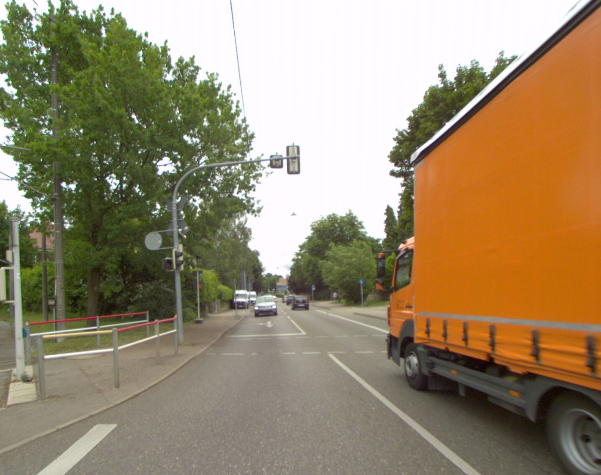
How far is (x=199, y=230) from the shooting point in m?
19.2

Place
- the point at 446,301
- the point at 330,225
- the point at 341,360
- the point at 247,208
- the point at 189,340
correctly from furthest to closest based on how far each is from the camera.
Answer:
the point at 330,225, the point at 247,208, the point at 189,340, the point at 341,360, the point at 446,301

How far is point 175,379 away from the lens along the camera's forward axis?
283 inches

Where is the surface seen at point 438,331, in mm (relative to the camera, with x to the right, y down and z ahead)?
(1826, 1269, 5310)

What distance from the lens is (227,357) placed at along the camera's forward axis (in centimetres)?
1022

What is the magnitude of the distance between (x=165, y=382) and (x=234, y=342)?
23.1ft

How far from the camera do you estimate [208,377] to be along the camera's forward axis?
740cm

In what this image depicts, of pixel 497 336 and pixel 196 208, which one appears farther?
pixel 196 208

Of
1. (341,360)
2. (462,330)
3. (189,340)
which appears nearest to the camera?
(462,330)

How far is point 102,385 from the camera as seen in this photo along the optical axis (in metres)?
6.60

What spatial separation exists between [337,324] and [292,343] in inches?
267

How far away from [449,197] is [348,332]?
11.1 metres

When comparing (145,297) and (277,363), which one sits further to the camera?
(145,297)

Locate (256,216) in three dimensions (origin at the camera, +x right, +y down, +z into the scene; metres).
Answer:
(-2.01, -0.89, 17.21)

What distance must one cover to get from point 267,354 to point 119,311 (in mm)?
17280

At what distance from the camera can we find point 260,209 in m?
17.6

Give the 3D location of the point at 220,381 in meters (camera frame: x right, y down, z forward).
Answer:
(-1.56, 2.76, 7.13)

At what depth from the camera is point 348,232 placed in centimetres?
7969

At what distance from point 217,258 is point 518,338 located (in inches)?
2095

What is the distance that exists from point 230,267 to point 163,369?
46006mm

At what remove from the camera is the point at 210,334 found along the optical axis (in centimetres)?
1546

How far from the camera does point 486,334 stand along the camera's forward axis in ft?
13.1

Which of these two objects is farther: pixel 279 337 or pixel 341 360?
pixel 279 337
